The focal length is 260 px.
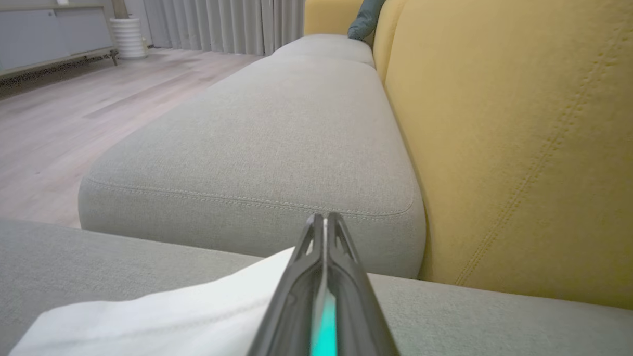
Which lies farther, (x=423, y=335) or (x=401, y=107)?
(x=401, y=107)

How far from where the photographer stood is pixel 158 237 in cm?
36.6

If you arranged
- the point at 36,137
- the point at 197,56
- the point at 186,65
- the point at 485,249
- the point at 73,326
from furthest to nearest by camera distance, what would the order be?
the point at 197,56, the point at 186,65, the point at 36,137, the point at 485,249, the point at 73,326

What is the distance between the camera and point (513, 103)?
0.257 meters

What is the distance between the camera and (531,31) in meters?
0.244

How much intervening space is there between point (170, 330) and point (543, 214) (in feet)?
1.124

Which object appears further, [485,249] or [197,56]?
[197,56]

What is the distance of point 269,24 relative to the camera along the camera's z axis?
316.9cm

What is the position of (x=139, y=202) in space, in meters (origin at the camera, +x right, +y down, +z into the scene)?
(-0.254, 0.035, 0.366)

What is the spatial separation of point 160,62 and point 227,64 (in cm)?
67.1

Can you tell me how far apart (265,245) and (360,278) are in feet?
0.996

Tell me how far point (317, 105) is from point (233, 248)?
14.83 inches

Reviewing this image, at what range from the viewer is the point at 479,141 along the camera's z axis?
0.999 feet

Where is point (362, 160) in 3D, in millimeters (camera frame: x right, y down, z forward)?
(76, -29, 426)

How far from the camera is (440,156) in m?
0.408

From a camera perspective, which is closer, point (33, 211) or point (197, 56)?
point (33, 211)

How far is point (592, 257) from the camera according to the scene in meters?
0.248

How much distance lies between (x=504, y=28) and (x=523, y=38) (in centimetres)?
4.9

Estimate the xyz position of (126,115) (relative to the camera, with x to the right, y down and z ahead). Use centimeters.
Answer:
(-107.2, -35.3, 148.2)

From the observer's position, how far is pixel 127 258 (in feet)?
0.748

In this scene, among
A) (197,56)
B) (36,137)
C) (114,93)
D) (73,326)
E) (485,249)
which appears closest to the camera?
(73,326)

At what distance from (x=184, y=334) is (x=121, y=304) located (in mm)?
60

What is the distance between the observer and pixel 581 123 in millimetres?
204
